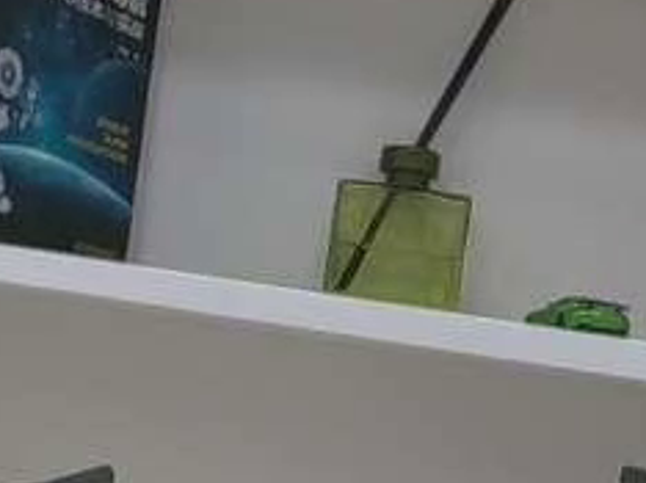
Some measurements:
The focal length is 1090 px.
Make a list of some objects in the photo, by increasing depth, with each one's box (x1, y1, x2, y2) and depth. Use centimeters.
green toy car: [525, 295, 629, 337]; 56.9 cm
green glass bottle: [323, 144, 472, 309]; 69.7 cm

